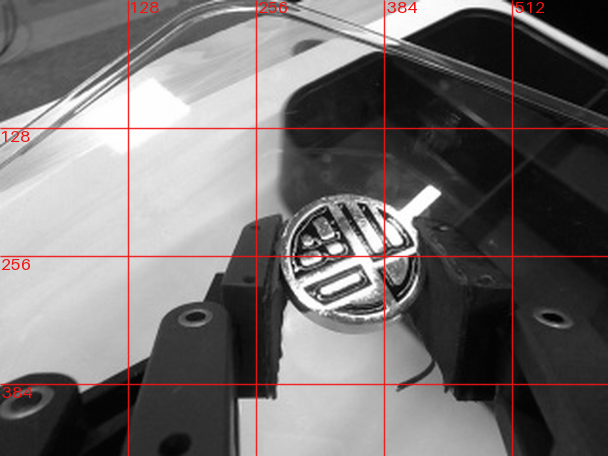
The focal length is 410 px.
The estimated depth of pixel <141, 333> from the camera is 23.2 cm.
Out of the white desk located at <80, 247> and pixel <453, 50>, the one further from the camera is pixel <453, 50>.
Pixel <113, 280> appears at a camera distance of 24.7 cm.
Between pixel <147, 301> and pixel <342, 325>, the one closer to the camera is pixel <342, 325>.
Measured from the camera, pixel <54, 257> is 25.2 cm away.
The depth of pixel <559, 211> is 27.8 cm.
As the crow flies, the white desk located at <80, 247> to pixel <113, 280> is 3.2 cm.
